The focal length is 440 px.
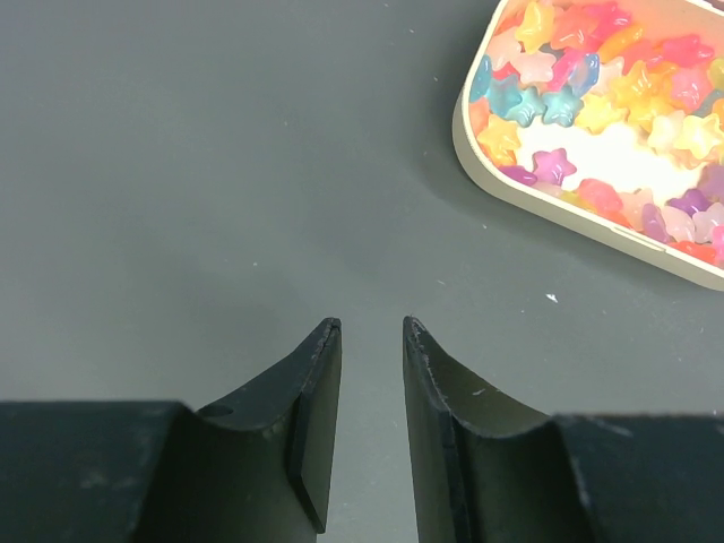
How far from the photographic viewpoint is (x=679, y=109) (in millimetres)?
212

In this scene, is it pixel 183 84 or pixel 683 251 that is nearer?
pixel 683 251

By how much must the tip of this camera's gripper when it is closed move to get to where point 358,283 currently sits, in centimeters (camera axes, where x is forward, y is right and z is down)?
(8.6, -0.6, -1.3)

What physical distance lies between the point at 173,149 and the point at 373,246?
11.8 cm

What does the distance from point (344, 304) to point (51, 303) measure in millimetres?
161

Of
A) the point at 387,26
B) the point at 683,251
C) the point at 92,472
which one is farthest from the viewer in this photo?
the point at 387,26

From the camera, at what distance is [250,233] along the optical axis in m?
0.23

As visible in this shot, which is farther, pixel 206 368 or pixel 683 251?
pixel 206 368

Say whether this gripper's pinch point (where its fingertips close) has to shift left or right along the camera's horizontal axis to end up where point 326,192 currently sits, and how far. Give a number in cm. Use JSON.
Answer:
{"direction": "left", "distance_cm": 2.3}

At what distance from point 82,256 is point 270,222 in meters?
0.11

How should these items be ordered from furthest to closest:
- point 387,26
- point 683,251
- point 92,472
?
point 387,26, point 683,251, point 92,472

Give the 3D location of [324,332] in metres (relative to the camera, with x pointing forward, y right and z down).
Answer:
(0.130, -0.013, 0.018)

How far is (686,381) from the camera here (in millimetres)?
233

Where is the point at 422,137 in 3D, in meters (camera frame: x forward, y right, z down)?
(0.231, 0.029, -0.070)

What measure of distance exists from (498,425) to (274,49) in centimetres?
23.9

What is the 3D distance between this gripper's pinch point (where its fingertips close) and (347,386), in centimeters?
9.9

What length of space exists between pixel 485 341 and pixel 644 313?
85 mm

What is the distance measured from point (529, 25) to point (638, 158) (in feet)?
0.28

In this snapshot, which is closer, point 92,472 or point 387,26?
point 92,472

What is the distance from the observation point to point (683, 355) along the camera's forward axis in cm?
23.3

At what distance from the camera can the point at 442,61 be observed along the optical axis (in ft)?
0.75

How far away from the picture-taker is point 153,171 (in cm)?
23.5

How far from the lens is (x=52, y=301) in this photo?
23.9 cm

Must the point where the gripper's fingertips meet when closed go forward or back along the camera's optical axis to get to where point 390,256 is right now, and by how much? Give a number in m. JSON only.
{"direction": "forward", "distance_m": 0.085}

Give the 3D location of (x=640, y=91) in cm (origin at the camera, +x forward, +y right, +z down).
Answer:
(21.2, 13.3, -8.8)

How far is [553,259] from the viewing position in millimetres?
232

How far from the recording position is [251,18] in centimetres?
23.0
